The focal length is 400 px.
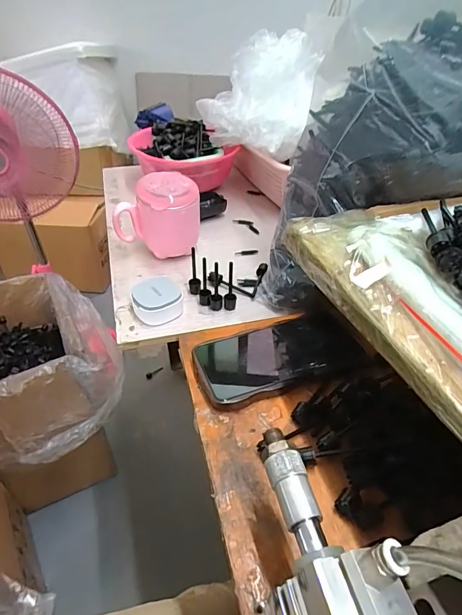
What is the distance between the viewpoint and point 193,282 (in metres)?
0.487

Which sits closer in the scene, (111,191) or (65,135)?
(111,191)

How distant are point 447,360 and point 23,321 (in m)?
1.016

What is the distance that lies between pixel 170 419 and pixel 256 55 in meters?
1.018

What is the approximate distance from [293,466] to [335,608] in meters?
0.078

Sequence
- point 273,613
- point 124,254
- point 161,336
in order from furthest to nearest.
point 124,254 → point 161,336 → point 273,613

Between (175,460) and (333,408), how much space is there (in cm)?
95.8

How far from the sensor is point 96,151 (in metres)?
1.491

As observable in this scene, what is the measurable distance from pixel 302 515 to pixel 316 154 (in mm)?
324

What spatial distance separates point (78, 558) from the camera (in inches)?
39.79

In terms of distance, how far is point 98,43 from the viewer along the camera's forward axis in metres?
1.481

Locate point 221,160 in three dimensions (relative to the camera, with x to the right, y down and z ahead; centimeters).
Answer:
(-1.6, -23.7, 64.2)

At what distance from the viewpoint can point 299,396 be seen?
0.370m

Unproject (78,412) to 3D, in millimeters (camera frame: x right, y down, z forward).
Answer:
(-319, 220, 833)

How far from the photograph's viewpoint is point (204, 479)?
116.1 centimetres

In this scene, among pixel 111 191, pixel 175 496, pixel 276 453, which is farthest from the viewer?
pixel 175 496

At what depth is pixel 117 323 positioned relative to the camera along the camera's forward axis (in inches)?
17.62

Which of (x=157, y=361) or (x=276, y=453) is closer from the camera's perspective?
(x=276, y=453)

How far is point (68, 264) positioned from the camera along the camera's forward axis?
5.181 ft

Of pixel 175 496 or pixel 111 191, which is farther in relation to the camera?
pixel 175 496

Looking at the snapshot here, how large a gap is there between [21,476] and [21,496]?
0.105 metres

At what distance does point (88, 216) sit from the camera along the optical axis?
147.3 centimetres

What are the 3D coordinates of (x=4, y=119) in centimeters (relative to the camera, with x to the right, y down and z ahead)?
(-48.3, -40.0, 84.6)
